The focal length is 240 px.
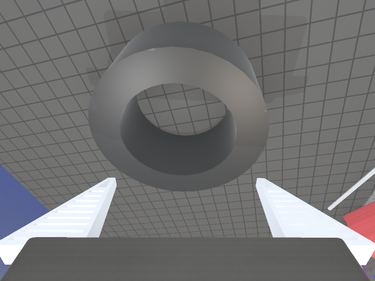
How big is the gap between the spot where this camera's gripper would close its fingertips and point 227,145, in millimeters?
51

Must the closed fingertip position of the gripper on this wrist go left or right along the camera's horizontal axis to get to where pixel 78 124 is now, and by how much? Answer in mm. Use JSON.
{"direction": "left", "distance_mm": 98}

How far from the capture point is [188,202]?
0.282 meters

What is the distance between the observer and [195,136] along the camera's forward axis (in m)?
0.212

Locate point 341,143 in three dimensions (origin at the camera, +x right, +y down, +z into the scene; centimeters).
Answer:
(13.7, 0.2, 21.1)

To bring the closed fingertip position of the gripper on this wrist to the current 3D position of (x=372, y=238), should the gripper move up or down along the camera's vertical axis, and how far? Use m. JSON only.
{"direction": "down", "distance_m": 0.077}

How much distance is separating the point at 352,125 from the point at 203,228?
8.39 inches

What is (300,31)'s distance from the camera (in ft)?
0.504

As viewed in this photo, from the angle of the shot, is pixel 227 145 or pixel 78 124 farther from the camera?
pixel 78 124

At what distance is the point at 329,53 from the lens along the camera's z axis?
0.161 m

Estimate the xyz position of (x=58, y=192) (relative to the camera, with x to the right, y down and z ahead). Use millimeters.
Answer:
(-155, 62, 285)

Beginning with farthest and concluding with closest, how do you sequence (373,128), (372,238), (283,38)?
(372,238), (373,128), (283,38)

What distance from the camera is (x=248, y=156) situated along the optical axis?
0.163 metres

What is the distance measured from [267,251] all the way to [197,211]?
0.224 meters

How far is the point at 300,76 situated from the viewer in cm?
17.3

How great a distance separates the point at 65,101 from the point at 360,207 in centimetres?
32.6

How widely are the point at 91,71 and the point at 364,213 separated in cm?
30.9

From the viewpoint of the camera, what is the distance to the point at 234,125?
16.2cm

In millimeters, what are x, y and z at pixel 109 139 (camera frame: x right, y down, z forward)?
(-53, -1, 160)

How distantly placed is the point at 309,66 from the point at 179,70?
0.101 metres

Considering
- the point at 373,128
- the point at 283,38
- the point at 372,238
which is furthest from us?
the point at 372,238

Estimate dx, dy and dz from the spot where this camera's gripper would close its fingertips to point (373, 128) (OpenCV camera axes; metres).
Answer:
(0.156, -0.034, 0.064)

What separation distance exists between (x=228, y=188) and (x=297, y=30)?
0.167 meters

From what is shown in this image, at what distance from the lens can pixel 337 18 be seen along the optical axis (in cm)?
14.8

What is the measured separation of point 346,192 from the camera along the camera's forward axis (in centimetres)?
25.0

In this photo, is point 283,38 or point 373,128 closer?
point 283,38

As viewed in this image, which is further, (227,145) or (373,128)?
(373,128)
